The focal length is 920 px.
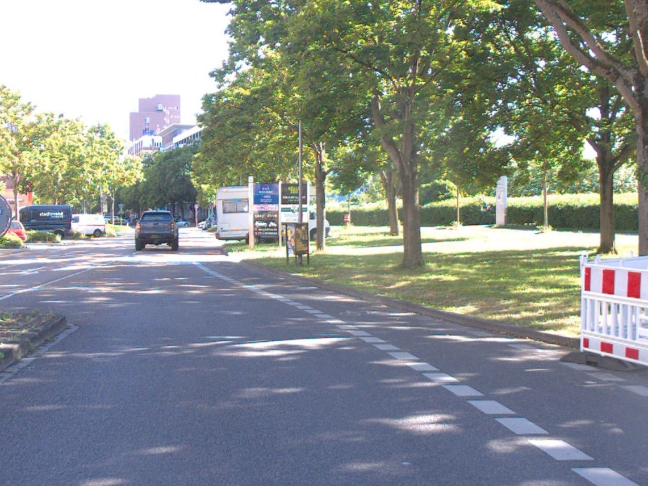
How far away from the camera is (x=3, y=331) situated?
35.0 ft

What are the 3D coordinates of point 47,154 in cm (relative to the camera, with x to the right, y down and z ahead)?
(-1800, -547, 5877)

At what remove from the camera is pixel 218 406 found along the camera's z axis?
24.6ft

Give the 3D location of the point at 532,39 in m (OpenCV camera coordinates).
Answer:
(7.90, -7.34, 34.99)

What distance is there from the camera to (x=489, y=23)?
29.9m

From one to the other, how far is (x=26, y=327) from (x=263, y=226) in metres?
30.5

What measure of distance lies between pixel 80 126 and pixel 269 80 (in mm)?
39457

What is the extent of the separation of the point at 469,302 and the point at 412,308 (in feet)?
3.44

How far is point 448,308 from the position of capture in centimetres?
1515

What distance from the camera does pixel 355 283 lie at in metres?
20.8

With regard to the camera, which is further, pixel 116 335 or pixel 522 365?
pixel 116 335

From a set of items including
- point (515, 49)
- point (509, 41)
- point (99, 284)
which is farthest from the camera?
point (515, 49)

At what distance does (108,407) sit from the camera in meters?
7.34

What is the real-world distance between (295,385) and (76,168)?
64.6 metres

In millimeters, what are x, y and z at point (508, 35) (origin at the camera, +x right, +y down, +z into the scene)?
(6003, -6478, 30190)

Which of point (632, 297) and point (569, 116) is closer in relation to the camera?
point (632, 297)

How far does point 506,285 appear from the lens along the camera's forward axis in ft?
62.2

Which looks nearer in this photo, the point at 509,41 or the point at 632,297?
the point at 632,297

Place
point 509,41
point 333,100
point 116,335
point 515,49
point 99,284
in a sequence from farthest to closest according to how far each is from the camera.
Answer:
point 515,49, point 509,41, point 333,100, point 99,284, point 116,335

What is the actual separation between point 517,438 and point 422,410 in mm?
1025

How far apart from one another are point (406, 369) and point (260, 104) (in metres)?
24.7

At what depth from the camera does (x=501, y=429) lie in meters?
6.90

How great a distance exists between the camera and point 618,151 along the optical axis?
31.3 m
